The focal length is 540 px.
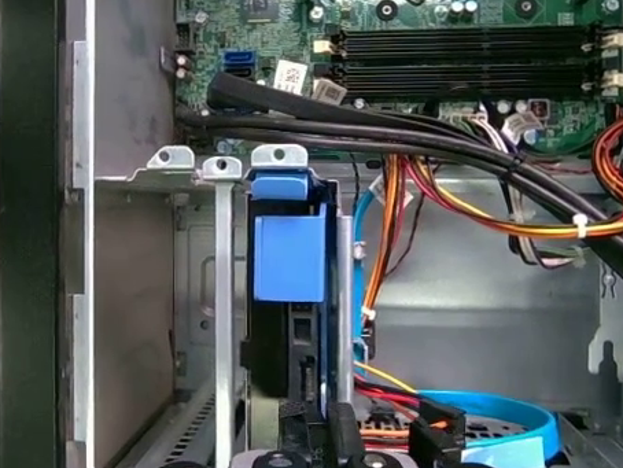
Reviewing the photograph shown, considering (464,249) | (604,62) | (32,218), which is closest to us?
(32,218)

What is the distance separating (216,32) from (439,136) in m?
0.149

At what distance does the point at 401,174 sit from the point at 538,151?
9.7 cm

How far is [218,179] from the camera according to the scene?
0.548 ft

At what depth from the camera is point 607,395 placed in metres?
0.318

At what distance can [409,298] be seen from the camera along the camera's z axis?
0.324 m

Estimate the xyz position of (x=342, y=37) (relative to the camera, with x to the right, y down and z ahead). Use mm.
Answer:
(17, -108, 295)

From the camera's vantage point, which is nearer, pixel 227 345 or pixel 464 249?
pixel 227 345

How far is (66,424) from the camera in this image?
16.1 cm

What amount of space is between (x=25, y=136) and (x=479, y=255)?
0.250 metres

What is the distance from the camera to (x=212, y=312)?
1.074 ft

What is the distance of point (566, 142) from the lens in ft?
0.984

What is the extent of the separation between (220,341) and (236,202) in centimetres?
4.7

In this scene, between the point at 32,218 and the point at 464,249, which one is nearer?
the point at 32,218

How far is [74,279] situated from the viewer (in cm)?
16.0

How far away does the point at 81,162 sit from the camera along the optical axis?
160mm

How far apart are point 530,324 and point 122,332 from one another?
0.225 meters

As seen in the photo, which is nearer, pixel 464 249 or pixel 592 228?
pixel 592 228

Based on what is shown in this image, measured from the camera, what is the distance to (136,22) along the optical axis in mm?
256

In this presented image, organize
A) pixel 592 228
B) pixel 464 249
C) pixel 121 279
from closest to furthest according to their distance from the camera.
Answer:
pixel 592 228
pixel 121 279
pixel 464 249

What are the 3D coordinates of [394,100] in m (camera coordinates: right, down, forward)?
(0.046, -0.074, 0.301)

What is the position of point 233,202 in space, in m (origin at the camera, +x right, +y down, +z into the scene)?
(-0.026, -0.010, 0.177)

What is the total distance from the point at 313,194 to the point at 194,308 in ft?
0.583
